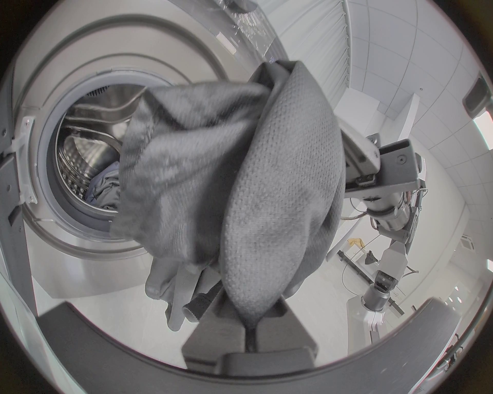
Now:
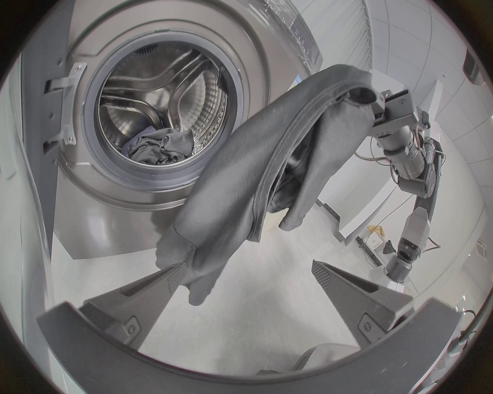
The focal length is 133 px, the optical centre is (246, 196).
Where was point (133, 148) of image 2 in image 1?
[98, 190]
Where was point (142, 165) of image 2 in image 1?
[106, 212]
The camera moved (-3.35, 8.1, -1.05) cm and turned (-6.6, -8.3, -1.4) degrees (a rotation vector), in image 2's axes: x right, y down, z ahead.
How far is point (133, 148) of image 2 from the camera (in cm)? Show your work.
Match in image 1: (98, 190)
Lens distortion: too large to triangulate
Estimated depth: about 29.8 cm
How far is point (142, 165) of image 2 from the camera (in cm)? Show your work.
Match in image 1: (106, 212)
Lens distortion: too large to triangulate
Estimated depth: about 28.8 cm
